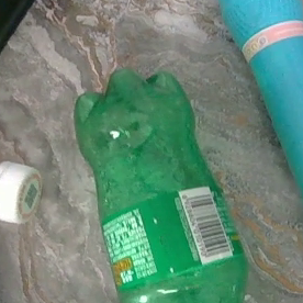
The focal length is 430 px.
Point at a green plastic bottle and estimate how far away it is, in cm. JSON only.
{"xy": [159, 223], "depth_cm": 17.8}
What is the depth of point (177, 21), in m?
0.282
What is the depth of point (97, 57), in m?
0.281
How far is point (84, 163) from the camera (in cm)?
25.7
